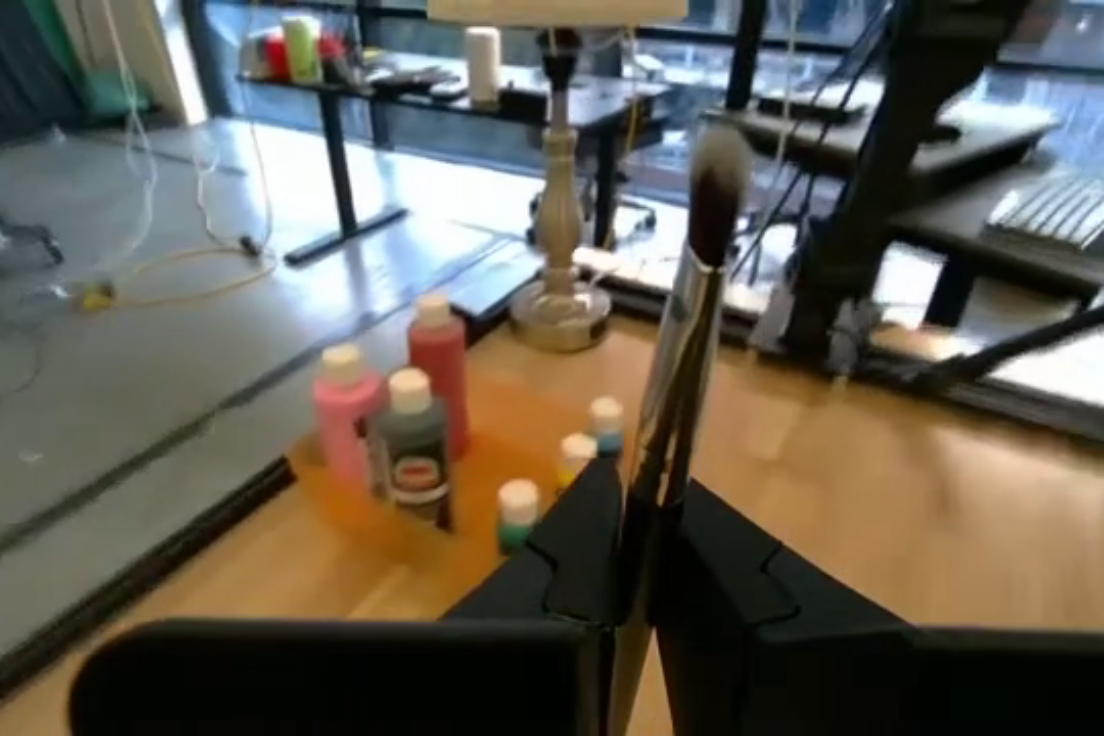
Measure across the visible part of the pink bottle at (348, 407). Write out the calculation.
Physical size ≈ 11.3 cm
Edge pixels: (348, 344), (348, 483)
Apparent size = 483 − 344 = 139 px
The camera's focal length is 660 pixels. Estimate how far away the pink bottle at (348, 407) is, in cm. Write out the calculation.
Depth = focal length × physical size ÷ apparent size = 660 × 11.3 ÷ 139 = 53.7 cm
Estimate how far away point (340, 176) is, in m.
3.097
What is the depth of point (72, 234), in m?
3.154
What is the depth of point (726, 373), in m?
0.783
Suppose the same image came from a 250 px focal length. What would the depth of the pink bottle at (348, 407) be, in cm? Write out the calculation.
Depth = focal length × physical size ÷ apparent size = 250 × 11.3 ÷ 139 = 20.3 cm
